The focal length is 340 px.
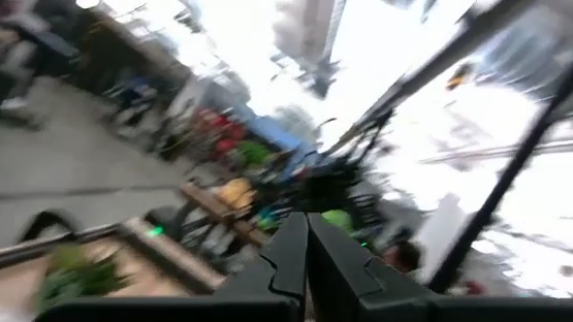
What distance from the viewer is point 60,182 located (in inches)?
117.79

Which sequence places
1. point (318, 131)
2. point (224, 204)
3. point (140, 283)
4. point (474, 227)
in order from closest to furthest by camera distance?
point (140, 283) → point (474, 227) → point (224, 204) → point (318, 131)

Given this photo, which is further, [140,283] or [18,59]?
[18,59]

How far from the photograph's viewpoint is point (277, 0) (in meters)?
3.924

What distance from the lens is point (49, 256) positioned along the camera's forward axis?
605 millimetres

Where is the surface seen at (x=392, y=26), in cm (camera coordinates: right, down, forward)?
(98.8, -125.2, 315.9)

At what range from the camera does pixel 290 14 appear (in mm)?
4007

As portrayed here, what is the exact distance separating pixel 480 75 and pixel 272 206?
2244mm

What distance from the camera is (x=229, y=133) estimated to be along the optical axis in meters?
5.295

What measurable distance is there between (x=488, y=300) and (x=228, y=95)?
5.383m

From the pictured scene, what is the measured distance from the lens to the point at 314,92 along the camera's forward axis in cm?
509.2

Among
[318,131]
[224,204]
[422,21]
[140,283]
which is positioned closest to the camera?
[140,283]

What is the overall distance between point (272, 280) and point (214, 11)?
5.265 meters

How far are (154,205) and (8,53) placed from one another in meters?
2.193

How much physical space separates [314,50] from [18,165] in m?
3.420

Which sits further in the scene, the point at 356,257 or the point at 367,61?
the point at 367,61

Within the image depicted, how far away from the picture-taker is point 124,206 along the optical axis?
10.976 ft

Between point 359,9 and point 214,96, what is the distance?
277.5 cm

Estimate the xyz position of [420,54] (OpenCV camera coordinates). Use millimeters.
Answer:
(877, -698, 2219)

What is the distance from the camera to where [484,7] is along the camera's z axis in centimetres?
147.1

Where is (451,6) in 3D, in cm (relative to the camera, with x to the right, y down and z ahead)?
(109.5, -102.3, 225.3)

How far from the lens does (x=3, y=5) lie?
327.2 cm

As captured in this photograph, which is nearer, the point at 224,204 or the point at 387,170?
the point at 224,204
